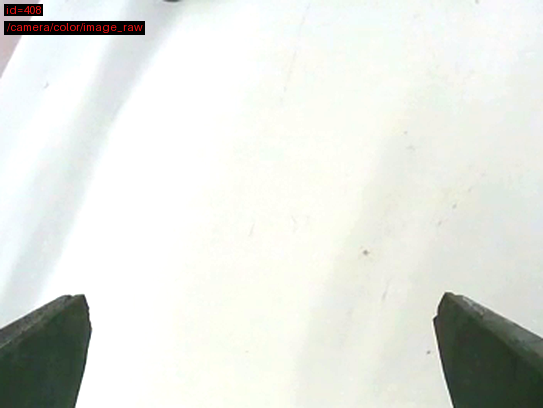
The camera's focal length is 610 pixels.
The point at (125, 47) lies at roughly 68.6 cm from the camera.
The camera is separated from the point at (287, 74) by 55.6 cm.
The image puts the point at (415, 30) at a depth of 50.9 cm.
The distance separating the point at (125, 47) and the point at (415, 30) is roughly 33.8 cm.
